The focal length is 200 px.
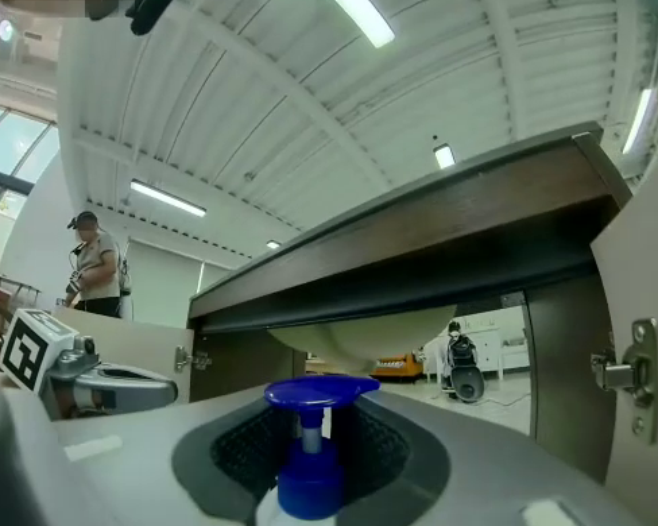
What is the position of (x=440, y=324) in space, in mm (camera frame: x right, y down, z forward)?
(213, 113, 352)

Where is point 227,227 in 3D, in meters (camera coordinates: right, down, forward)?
(-2.096, -0.775, 3.945)

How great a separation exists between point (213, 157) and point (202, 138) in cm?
31.5

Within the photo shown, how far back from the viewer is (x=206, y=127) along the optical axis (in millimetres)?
1959

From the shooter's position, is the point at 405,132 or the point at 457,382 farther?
the point at 405,132

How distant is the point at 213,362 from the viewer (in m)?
0.487

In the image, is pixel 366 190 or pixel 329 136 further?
pixel 366 190

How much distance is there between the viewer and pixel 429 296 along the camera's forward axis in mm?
170

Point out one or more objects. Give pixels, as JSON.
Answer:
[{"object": "metal hinge", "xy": [624, 372]}]

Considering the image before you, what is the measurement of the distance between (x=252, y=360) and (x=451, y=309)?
58.6 cm

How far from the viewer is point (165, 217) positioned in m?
3.420

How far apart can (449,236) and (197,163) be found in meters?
3.268

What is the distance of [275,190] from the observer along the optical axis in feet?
10.157

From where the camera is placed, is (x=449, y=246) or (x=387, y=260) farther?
(x=387, y=260)

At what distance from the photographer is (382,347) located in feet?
1.092

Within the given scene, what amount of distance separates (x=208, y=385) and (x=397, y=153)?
2.989 metres

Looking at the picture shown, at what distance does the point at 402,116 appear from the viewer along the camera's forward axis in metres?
2.027

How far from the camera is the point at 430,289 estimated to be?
169 millimetres
